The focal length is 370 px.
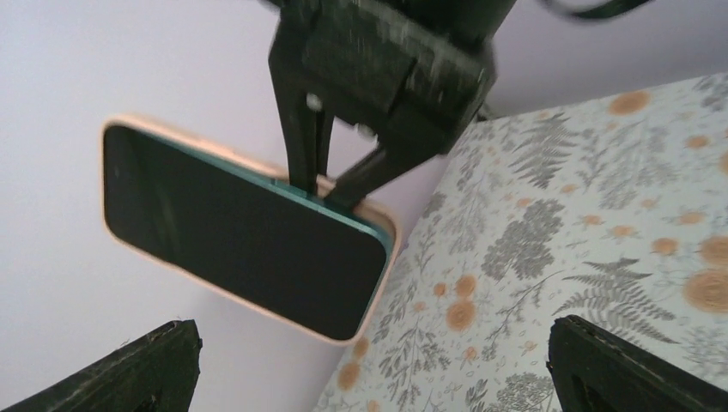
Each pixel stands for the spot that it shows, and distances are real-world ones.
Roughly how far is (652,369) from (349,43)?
0.093 meters

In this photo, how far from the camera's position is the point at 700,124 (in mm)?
412

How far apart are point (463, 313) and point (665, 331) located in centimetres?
19.9

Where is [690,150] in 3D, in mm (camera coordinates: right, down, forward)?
(353, -59, 399)

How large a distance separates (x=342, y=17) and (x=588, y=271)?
0.398m

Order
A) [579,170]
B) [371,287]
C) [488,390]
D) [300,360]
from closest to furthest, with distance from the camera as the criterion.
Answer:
[371,287], [488,390], [579,170], [300,360]

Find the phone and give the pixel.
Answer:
(232,236)

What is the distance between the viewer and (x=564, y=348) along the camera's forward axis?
8.6cm

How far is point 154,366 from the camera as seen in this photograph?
0.252ft

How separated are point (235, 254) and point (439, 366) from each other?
1.101ft

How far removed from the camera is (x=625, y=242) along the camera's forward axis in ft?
1.252

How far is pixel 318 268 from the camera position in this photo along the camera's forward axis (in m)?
0.170

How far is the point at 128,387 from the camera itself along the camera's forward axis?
6.9 cm

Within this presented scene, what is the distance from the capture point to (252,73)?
46.1cm

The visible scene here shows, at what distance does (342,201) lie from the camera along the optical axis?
0.517ft

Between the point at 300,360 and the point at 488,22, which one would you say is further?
the point at 300,360

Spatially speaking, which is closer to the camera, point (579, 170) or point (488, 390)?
point (488, 390)

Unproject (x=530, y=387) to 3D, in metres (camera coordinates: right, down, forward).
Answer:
(0.157, 0.174, 0.352)
